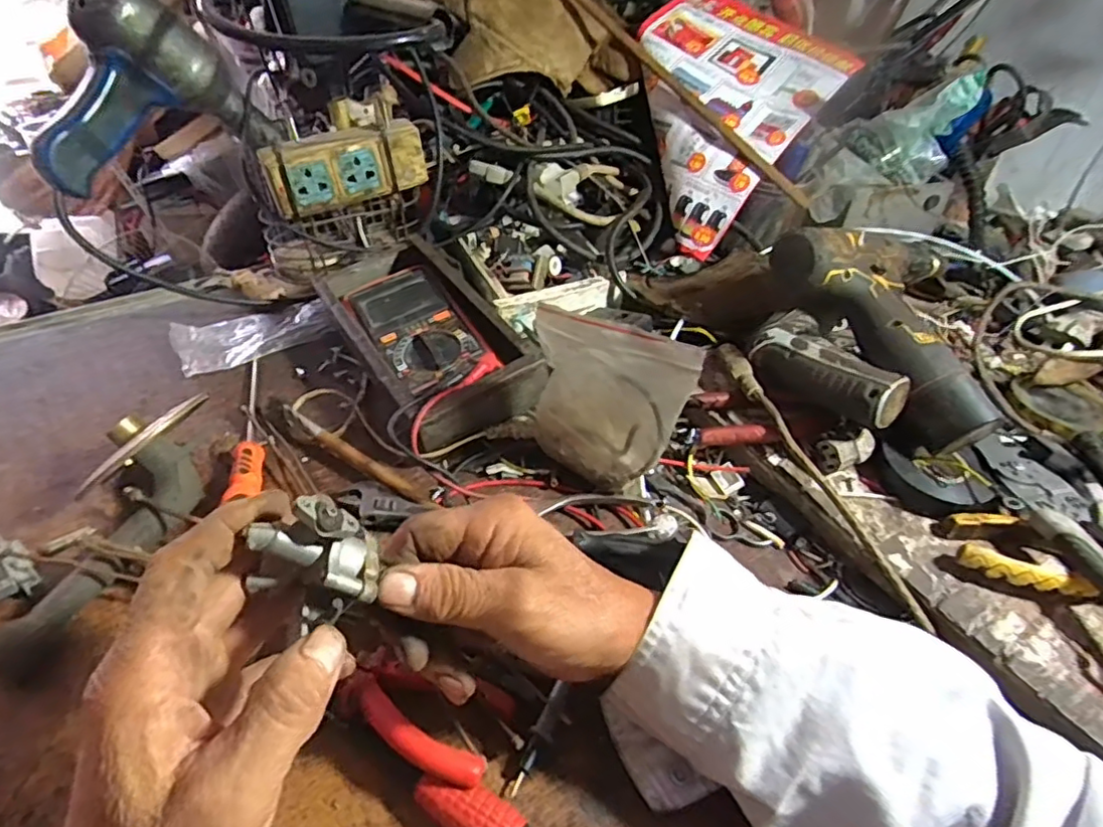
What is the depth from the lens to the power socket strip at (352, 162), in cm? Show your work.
Edges: (266, 186), (422, 150)
Physical size across the line of sight ≈ 14.1 cm
Apparent size = √((422 − 266)² + (186 − 150)²) = 160 px
Focal length ≈ 620 px
Distance from the camera = focal length × physical size / apparent size = 620 × 14.1 / 160 = 54.6 cm
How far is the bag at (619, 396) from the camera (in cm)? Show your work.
Edges: (534, 327), (702, 371)
Physical size across the line of sight ≈ 11.4 cm
Apparent size = √((702 − 534)² + (371 − 327)²) = 174 px
Distance from the camera = focal length × physical size / apparent size = 620 × 11.4 / 174 = 40.6 cm
